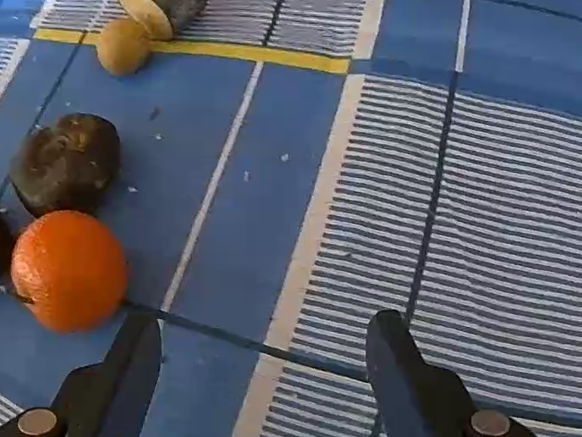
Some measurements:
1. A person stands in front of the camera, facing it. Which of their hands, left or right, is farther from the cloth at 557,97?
Right
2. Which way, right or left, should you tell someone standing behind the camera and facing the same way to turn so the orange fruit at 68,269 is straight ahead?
Left
